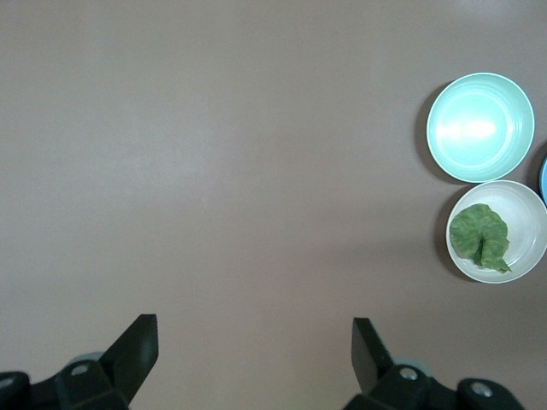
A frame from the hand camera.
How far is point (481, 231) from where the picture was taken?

about 0.631 m

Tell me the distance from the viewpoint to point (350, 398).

about 0.682 m

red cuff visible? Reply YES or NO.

NO

